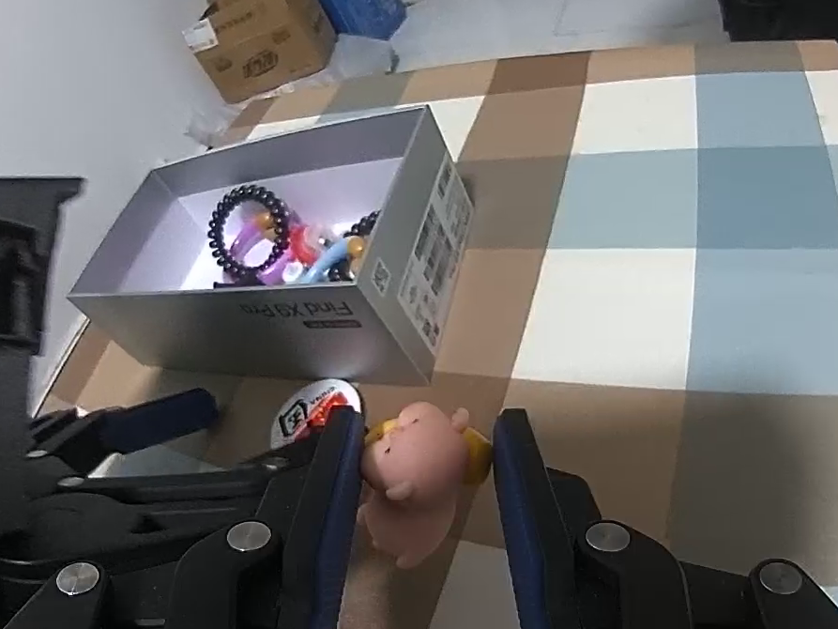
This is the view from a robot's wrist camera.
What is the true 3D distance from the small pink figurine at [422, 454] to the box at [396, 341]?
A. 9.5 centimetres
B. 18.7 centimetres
A
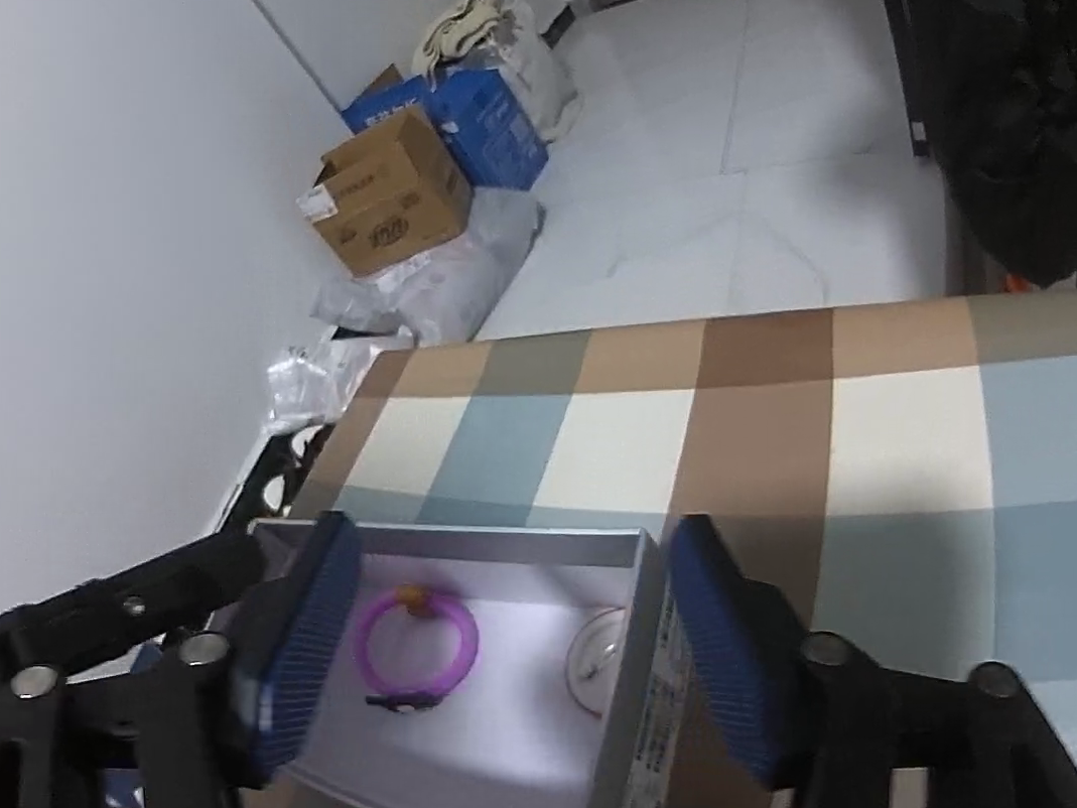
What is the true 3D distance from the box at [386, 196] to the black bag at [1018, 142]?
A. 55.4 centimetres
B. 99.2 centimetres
B
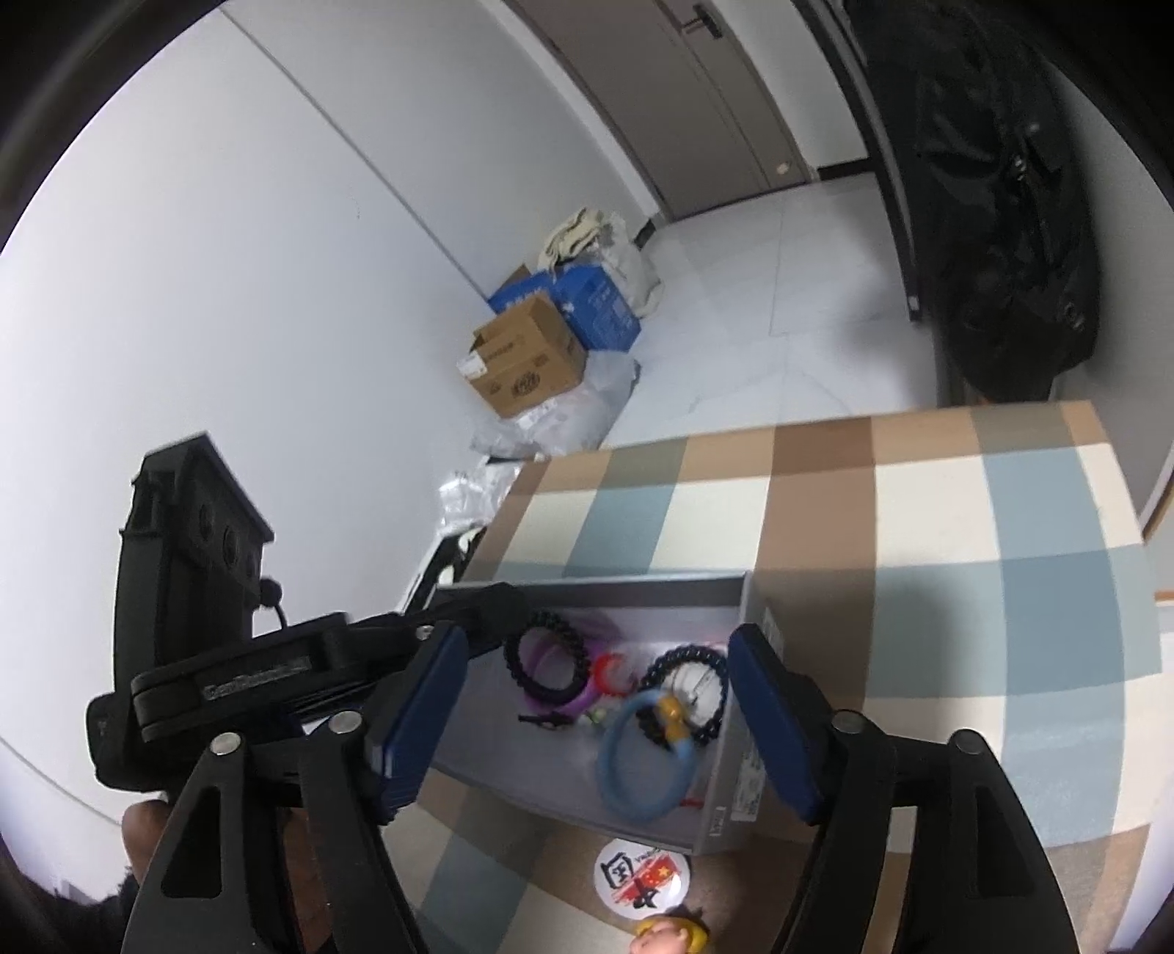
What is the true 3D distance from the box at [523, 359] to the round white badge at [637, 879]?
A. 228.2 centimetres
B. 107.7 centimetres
B
